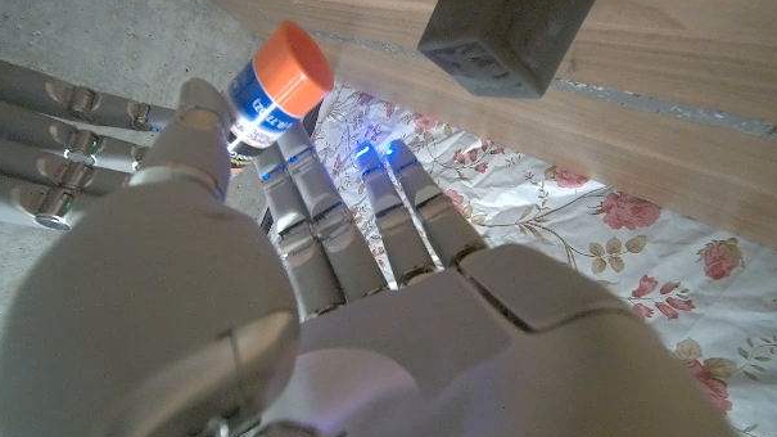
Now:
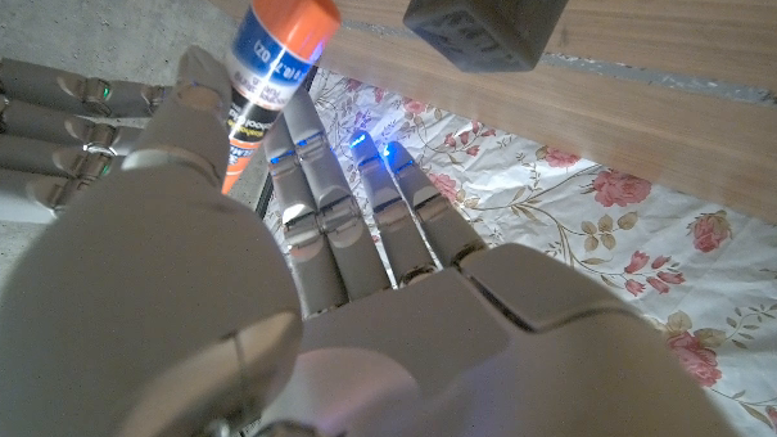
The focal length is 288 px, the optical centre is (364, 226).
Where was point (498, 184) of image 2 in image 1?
[506, 201]
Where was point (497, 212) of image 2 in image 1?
[504, 230]
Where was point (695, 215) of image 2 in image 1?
[705, 241]
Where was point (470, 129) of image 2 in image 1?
[479, 146]
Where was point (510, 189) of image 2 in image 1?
[518, 207]
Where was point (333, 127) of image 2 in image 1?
[343, 139]
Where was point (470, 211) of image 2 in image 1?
[478, 227]
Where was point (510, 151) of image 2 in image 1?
[519, 169]
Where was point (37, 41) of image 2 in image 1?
[68, 49]
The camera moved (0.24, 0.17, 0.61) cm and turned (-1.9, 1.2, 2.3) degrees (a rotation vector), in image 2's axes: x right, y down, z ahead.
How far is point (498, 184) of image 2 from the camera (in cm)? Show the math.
Match in image 1: (506, 201)
Lens distortion: small
Corrected for the turn = (506, 201) rotated by (1.9, -1.2, -2.3) degrees = (498, 186)
Shift in y = 186 − 184 = 2 px, too small to triangulate
Depth ≈ 49.6 cm
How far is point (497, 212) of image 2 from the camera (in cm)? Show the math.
Match in image 1: (504, 230)
Lens distortion: small
Corrected for the turn = (504, 230) rotated by (1.9, -1.2, -2.3) degrees = (497, 215)
Shift in y = 215 − 212 = 3 px, too small to triangulate
Depth ≈ 49.5 cm
